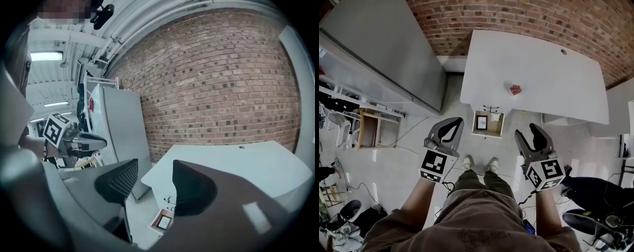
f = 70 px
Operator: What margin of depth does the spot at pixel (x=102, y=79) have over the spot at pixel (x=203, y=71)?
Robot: 51.5 cm
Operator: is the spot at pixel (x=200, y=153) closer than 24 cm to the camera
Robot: no
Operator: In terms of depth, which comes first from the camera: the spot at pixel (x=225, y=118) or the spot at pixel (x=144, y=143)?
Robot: the spot at pixel (x=225, y=118)
